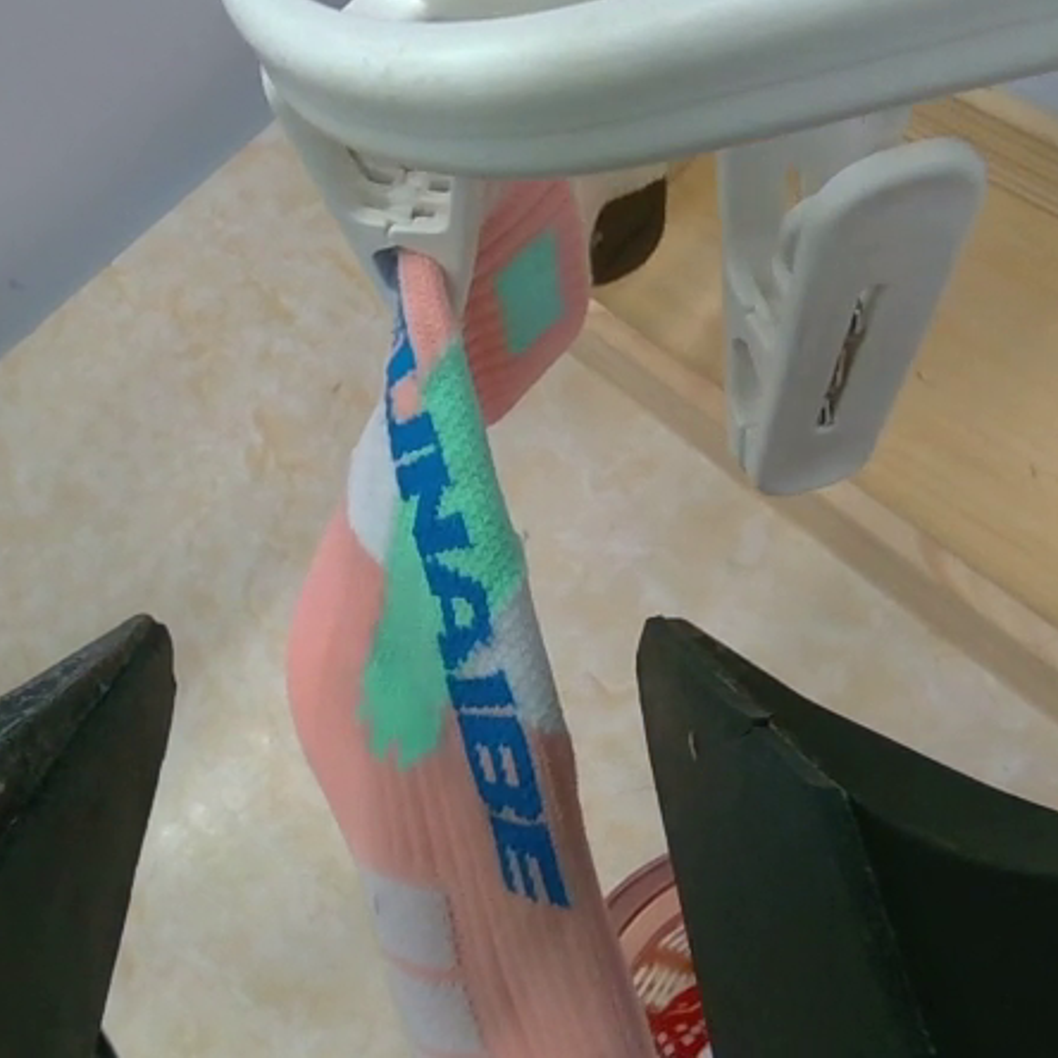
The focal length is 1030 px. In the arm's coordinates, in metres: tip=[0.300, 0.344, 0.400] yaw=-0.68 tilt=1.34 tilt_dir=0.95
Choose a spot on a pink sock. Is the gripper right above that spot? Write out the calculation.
Pink sock: at (432, 735)
Spot straight below the gripper: (409, 635)
Gap right in the picture ≈ 0.001 m
Gap up in the picture ≈ -0.013 m
Picture right, in the arm's axes = (cos(yaw), sin(yaw)) = (cos(-0.68), sin(-0.68)) = (0.778, -0.629)
Picture up, in the arm's axes = (-sin(yaw), cos(yaw)) = (0.629, 0.778)
Move = gap right × picture right + gap up × picture up = 0.001 × (0.778, -0.629) + (-0.013) × (0.629, 0.778) = (-0.007, -0.011) m
Target = tip + move = (0.300, 0.344) + (-0.007, -0.011) = (0.293, 0.333) m
Length of the move = √((-0.007)² + (-0.011)²) = 0.013 m
Lined up (within 0.02 m)? 0.013 < 0.02, so yes
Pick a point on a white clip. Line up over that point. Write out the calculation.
White clip: at (396, 206)
Spot straight below the gripper: (409, 635)
Gap right in the picture ≈ 0.009 m
Gap up in the picture ≈ 0.043 m
Picture right, in the arm's axes = (cos(yaw), sin(yaw)) = (cos(-0.68), sin(-0.68)) = (0.778, -0.629)
Picture up, in the arm's axes = (-sin(yaw), cos(yaw)) = (0.629, 0.778)
Move = gap right × picture right + gap up × picture up = 0.009 × (0.778, -0.629) + 0.043 × (0.629, 0.778) = (0.034, 0.028) m
Target = tip + move = (0.300, 0.344) + (0.034, 0.028) = (0.334, 0.372) m
Length of the move = √(0.034² + 0.028²) = 0.044 m
Lined up to begin with (within 0.02 m)? 0.044 ≥ 0.02, so no
